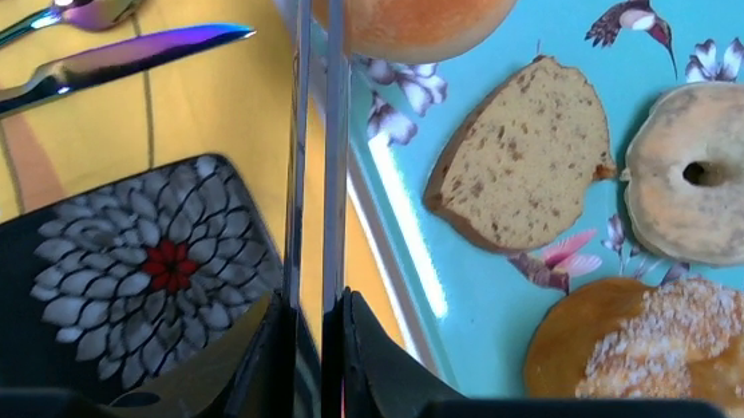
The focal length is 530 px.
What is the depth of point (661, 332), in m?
0.249
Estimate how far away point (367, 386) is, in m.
0.082
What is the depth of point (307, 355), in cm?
28.2
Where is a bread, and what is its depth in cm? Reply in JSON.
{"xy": [511, 177], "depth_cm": 29.1}
